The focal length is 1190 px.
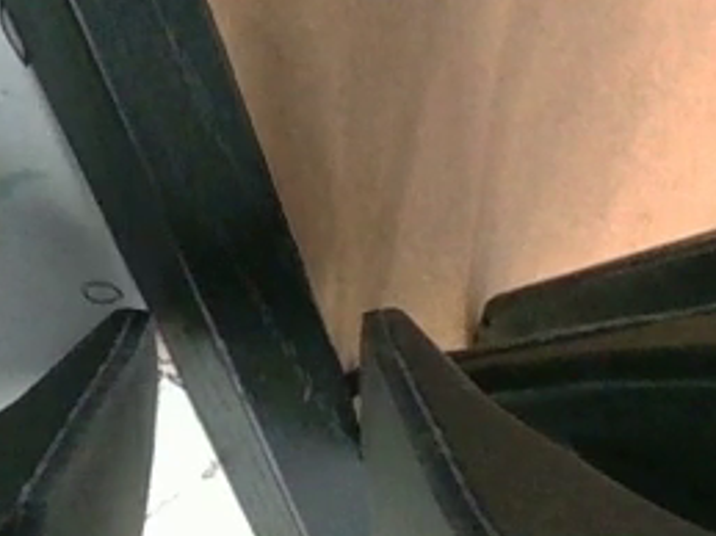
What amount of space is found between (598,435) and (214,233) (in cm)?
4.9

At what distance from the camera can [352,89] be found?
0.504ft

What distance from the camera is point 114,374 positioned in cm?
11.7

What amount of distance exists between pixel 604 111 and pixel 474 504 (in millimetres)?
125

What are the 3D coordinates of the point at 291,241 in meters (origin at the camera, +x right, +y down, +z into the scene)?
(-0.009, -0.004, 0.150)

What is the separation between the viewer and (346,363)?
16.7 centimetres

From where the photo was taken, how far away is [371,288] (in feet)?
0.549

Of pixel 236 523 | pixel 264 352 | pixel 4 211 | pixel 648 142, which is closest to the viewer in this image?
pixel 4 211

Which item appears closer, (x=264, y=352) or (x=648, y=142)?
(x=264, y=352)

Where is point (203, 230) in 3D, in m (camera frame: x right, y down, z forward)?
(-0.018, -0.005, 0.139)

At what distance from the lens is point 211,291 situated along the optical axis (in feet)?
0.471

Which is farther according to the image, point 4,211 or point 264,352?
point 264,352

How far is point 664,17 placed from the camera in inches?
8.04

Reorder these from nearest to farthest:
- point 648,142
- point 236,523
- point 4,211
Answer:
point 4,211
point 236,523
point 648,142

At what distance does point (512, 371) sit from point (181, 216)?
0.044m

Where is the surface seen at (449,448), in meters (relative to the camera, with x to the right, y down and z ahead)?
(0.007, 0.014, 0.097)

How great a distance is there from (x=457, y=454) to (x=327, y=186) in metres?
0.065

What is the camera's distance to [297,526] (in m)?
0.170

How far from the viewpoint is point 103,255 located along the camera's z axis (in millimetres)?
145

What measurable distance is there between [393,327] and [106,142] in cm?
3.8

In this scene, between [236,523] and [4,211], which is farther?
[236,523]

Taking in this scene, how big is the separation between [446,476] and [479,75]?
0.093 meters

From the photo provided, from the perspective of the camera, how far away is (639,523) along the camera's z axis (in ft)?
0.269
